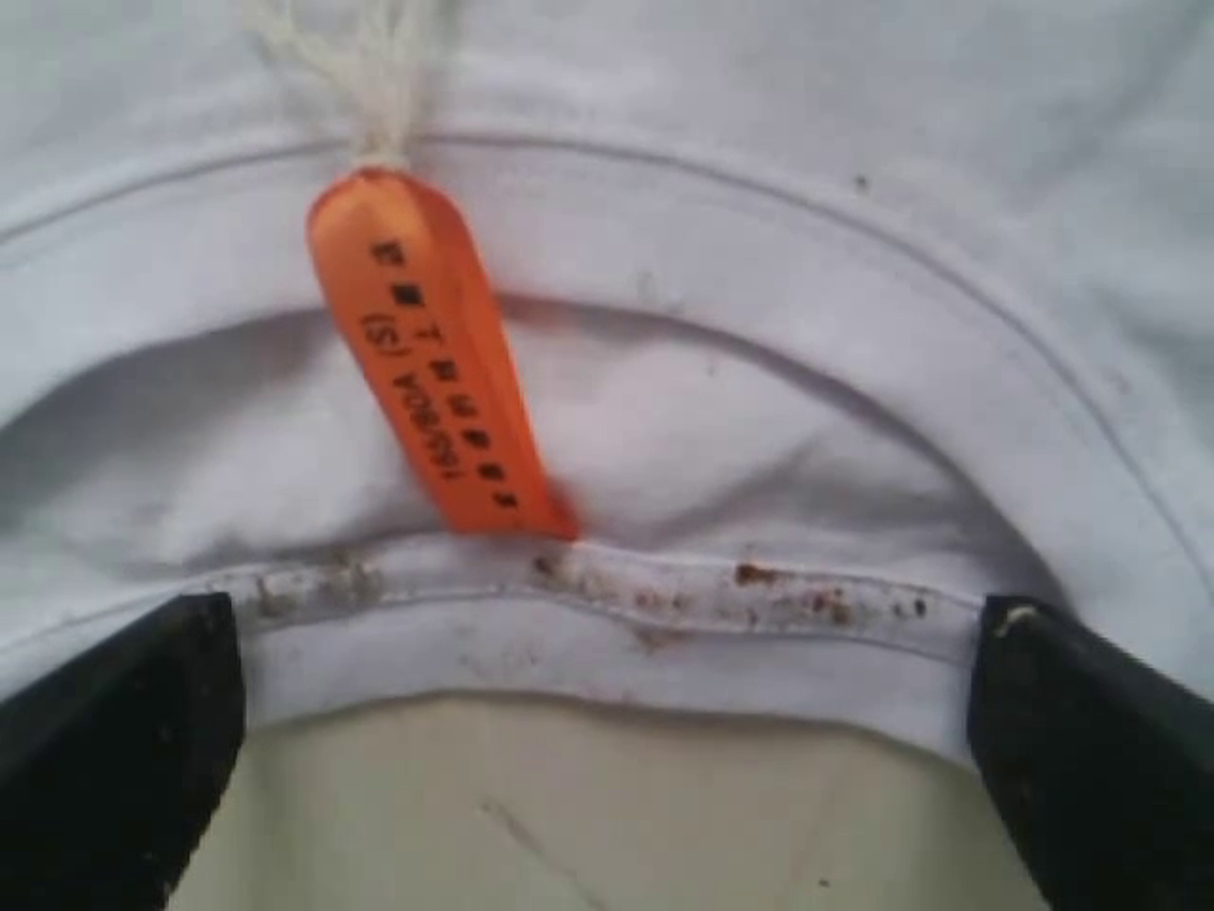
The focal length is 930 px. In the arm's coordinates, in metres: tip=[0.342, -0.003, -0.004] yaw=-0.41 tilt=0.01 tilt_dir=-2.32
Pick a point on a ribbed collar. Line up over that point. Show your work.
Ribbed collar: at (647, 617)
Where the gripper would land: (616, 617)
Error right in the image ≈ 0.004 m
Error up in the image ≈ 0.001 m
Image right, in the arm's axes = (cos(yaw), sin(yaw)) = (cos(-0.41), sin(-0.41)) = (0.917, -0.399)
Image up, in the arm's axes = (-sin(yaw), cos(yaw)) = (0.399, 0.917)
Move = error right × image right + error up × image up = 0.004 × (0.917, -0.399) + 0.001 × (0.399, 0.917) = (0.004, -0.001) m
Target = tip + move = (0.342, -0.003) + (0.004, -0.001) = (0.346, -0.004) m
Length of the move = √(0.004² + (-0.001)²) = 0.004 m
Lined up to begin with (within 0.02 m)? 0.004 < 0.02, so yes
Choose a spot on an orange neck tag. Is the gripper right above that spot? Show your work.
Orange neck tag: at (435, 361)
Where the gripper would land: (616, 617)
Error right in the image ≈ -0.022 m
Error up in the image ≈ 0.040 m
Image right, in the arm's axes = (cos(yaw), sin(yaw)) = (cos(-0.41), sin(-0.41)) = (0.917, -0.399)
Image up, in the arm's axes = (-sin(yaw), cos(yaw)) = (0.399, 0.917)
Move = error right × image right + error up × image up = -0.022 × (0.917, -0.399) + 0.040 × (0.399, 0.917) = (-0.004, 0.045) m
Target = tip + move = (0.342, -0.003) + (-0.004, 0.045) = (0.338, 0.042) m
Length of the move = √((-0.004)² + 0.045²) = 0.045 m
Lined up (within 0.02 m)? 0.045 ≥ 0.02, so no
